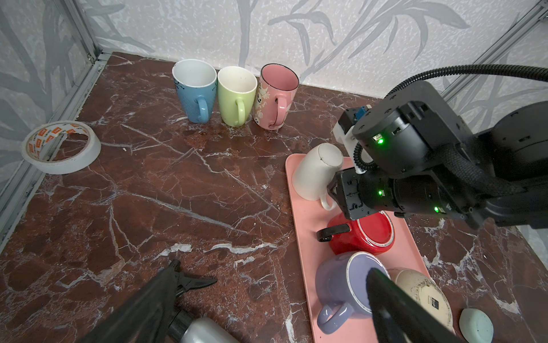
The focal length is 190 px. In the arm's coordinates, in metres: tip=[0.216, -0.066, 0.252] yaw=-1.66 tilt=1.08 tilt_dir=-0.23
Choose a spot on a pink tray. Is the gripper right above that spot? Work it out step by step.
Pink tray: at (311, 217)
Going straight down, the gripper lands at: (231, 302)
Gap right in the picture ~ 0.148 m
Gap up in the picture ~ 0.137 m
Picture right, in the arm's axes = (cos(yaw), sin(yaw)) = (cos(-1.66), sin(-1.66)) = (-0.089, -0.996)
Picture up, in the arm's axes = (-sin(yaw), cos(yaw)) = (0.996, -0.089)
Move = gap right * picture right + gap up * picture up = 0.148 * (-0.089, -0.996) + 0.137 * (0.996, -0.089) = (0.123, -0.160) m
Target = tip + move = (0.216, -0.066) + (0.123, -0.160) = (0.339, -0.226) m
Distance to move = sqrt(0.123**2 + (-0.160)**2) = 0.202 m
Lined up (within 0.02 m)? 0.202 >= 0.02, so no
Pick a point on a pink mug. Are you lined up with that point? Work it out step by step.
Pink mug: at (278, 79)
Going straight down, the gripper lands at: (231, 302)
Gap right in the picture ~ 0.059 m
Gap up in the picture ~ 0.407 m
Picture right, in the arm's axes = (cos(yaw), sin(yaw)) = (cos(-1.66), sin(-1.66)) = (-0.089, -0.996)
Picture up, in the arm's axes = (-sin(yaw), cos(yaw)) = (0.996, -0.089)
Move = gap right * picture right + gap up * picture up = 0.059 * (-0.089, -0.996) + 0.407 * (0.996, -0.089) = (0.400, -0.095) m
Target = tip + move = (0.216, -0.066) + (0.400, -0.095) = (0.616, -0.161) m
Distance to move = sqrt(0.400**2 + (-0.095)**2) = 0.411 m
Lined up (within 0.02 m)? 0.411 >= 0.02, so no
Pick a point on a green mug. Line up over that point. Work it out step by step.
Green mug: at (231, 74)
Going straight down, the gripper lands at: (231, 302)
Gap right in the picture ~ -0.049 m
Gap up in the picture ~ 0.393 m
Picture right, in the arm's axes = (cos(yaw), sin(yaw)) = (cos(-1.66), sin(-1.66)) = (-0.089, -0.996)
Picture up, in the arm's axes = (-sin(yaw), cos(yaw)) = (0.996, -0.089)
Move = gap right * picture right + gap up * picture up = -0.049 * (-0.089, -0.996) + 0.393 * (0.996, -0.089) = (0.396, 0.014) m
Target = tip + move = (0.216, -0.066) + (0.396, 0.014) = (0.612, -0.052) m
Distance to move = sqrt(0.396**2 + 0.014**2) = 0.396 m
Lined up to begin with (within 0.02 m)? 0.396 >= 0.02, so no
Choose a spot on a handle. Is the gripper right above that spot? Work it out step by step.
Handle: at (328, 324)
Going straight down, the gripper lands at: (231, 302)
Gap right in the picture ~ 0.130 m
Gap up in the picture ~ -0.027 m
Picture right, in the arm's axes = (cos(yaw), sin(yaw)) = (cos(-1.66), sin(-1.66)) = (-0.089, -0.996)
Picture up, in the arm's axes = (-sin(yaw), cos(yaw)) = (0.996, -0.089)
Move = gap right * picture right + gap up * picture up = 0.130 * (-0.089, -0.996) + (-0.027) * (0.996, -0.089) = (-0.038, -0.127) m
Target = tip + move = (0.216, -0.066) + (-0.038, -0.127) = (0.178, -0.193) m
Distance to move = sqrt((-0.038)**2 + (-0.127)**2) = 0.133 m
Lined up (within 0.02 m)? 0.133 >= 0.02, so no
